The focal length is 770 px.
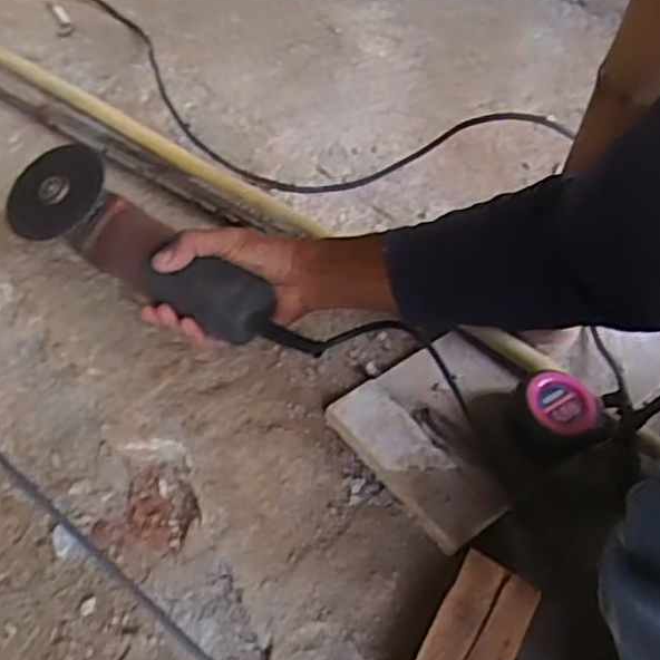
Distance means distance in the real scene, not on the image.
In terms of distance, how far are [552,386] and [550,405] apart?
0.018m

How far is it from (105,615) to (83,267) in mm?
311

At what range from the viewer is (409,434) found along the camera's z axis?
624 millimetres

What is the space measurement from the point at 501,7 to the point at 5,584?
0.927 m

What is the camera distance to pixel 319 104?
917mm

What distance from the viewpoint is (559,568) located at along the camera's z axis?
1.904 ft

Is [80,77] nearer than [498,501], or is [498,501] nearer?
[498,501]

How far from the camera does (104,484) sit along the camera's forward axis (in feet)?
2.159

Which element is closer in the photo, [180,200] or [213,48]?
[180,200]

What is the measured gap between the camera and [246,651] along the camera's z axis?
0.570 metres

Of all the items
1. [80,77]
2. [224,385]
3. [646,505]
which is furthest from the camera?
[80,77]

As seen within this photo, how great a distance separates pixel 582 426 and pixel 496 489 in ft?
0.279

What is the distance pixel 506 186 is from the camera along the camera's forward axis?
2.819 feet

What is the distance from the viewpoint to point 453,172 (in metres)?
0.850

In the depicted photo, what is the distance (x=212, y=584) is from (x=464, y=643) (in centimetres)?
19.9

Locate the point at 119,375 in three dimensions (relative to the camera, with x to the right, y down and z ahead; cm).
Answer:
(-18.1, 3.9, 65.8)

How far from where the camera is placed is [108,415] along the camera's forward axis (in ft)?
2.089

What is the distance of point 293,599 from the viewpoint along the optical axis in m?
0.563

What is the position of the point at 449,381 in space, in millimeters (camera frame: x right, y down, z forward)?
(104, 45, 664)

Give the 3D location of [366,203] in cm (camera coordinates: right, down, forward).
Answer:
(3.9, -13.6, 81.9)

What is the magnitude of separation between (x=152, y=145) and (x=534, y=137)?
443 millimetres

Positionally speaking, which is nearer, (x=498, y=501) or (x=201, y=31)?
(x=498, y=501)

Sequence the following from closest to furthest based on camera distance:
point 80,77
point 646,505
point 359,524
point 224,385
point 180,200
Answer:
1. point 646,505
2. point 359,524
3. point 224,385
4. point 180,200
5. point 80,77
